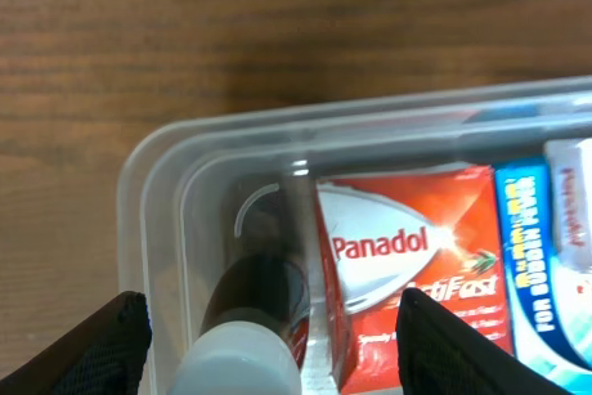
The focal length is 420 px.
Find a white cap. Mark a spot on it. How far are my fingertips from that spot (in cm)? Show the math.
Where the fingertips would meet: pixel (258, 312), depth ≈ 9.5 cm
White cap: pixel (237, 362), depth ≈ 8.6 cm
Ahead = object depth − fingertip depth = 8.6 − 9.5 = -0.9 cm
Right of the fingertips ≈ -0.4 cm
Down from the fingertips ≈ 0.7 cm
Straight-line distance = √(ahead² + right² + down²) = √((-0.9)² + (-0.4)² + 0.7²) = 1.2 cm
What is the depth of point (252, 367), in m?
0.09
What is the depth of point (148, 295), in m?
0.20
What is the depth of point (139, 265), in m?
0.20
